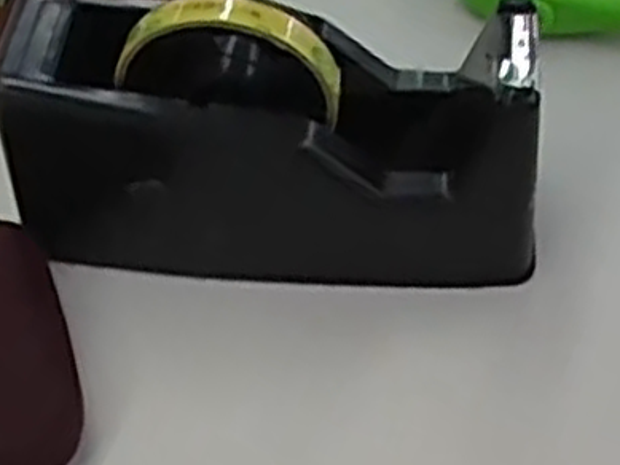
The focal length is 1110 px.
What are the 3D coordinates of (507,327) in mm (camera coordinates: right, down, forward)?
(84, 41, 484)

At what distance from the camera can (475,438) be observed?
18.06 inches

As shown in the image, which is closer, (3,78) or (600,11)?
(3,78)

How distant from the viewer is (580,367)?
0.490 m

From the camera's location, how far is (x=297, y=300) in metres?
0.442

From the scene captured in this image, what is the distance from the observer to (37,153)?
1.345 feet

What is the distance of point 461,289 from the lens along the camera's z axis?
1.435ft

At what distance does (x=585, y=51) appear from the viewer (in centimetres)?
50.5

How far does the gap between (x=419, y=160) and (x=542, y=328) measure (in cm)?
12.1

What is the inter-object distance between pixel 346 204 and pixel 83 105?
101 mm

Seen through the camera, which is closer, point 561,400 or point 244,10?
point 244,10

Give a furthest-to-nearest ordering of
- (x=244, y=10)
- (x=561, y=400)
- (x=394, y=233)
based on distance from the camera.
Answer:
1. (x=561, y=400)
2. (x=394, y=233)
3. (x=244, y=10)

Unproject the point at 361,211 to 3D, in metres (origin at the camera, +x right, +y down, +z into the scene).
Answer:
(0.019, -0.008, 0.410)

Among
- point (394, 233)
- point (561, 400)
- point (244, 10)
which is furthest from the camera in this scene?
point (561, 400)

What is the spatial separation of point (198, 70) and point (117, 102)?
35 millimetres

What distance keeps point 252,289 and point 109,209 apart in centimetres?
6.5

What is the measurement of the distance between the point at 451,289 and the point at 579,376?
8.8 cm

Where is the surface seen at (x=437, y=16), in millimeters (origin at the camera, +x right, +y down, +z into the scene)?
(61, -103, 538)

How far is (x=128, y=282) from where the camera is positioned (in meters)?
0.438

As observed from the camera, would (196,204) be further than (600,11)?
No

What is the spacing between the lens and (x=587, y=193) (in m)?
0.501

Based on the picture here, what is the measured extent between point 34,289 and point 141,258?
0.045m

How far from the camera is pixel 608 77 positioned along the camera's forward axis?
50.5cm
